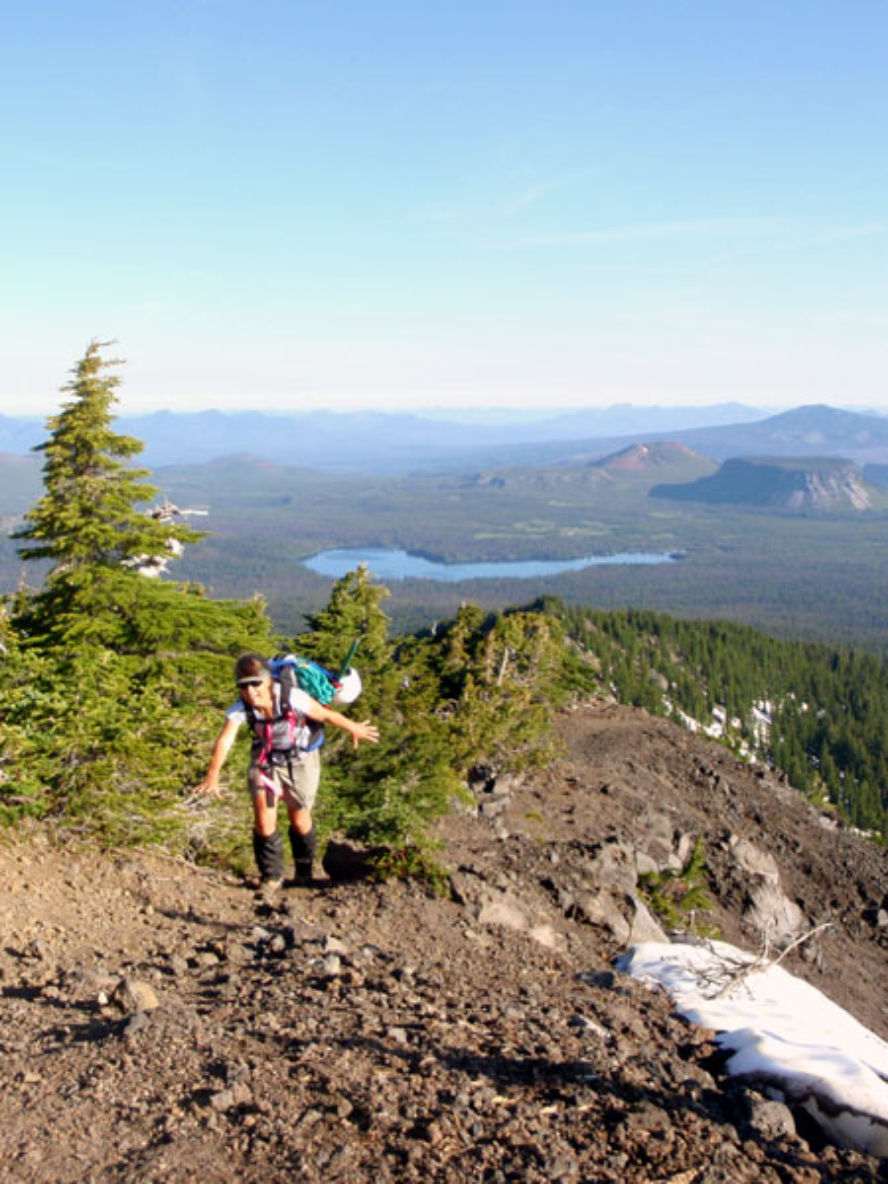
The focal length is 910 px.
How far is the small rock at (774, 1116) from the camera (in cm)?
550.2
